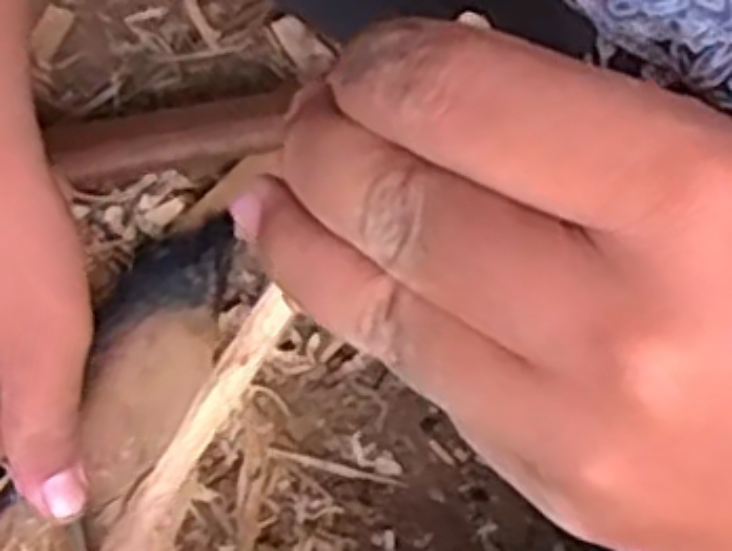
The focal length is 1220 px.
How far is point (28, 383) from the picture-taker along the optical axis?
13.37 inches

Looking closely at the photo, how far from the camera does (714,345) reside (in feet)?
0.615

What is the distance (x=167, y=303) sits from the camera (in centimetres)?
44.9

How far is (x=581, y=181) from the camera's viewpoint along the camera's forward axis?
0.193 meters

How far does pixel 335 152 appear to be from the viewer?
0.223 m

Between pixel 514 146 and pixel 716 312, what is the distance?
40 millimetres

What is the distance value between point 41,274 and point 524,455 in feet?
0.523

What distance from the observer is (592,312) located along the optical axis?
191mm

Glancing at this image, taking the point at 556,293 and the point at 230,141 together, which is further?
the point at 230,141

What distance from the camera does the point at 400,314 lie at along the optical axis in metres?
0.224

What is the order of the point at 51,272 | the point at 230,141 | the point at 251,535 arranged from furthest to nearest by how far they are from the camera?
1. the point at 230,141
2. the point at 251,535
3. the point at 51,272

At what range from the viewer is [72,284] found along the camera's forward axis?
33.0cm

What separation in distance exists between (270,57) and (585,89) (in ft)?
1.160

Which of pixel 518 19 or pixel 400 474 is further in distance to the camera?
pixel 400 474

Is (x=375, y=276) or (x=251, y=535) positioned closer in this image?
(x=375, y=276)

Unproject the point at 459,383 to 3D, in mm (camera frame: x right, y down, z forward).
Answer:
(16, 19, 218)

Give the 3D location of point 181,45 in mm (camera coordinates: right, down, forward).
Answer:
(-82, -102, 540)

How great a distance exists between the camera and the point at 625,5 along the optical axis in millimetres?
273

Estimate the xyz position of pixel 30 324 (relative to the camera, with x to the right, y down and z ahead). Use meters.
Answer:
(-0.092, 0.013, 0.328)

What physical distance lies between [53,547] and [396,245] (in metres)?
0.231

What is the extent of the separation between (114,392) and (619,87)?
0.912 feet

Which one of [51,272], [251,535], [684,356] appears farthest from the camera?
[251,535]

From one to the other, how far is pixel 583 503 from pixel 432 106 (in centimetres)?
7.2
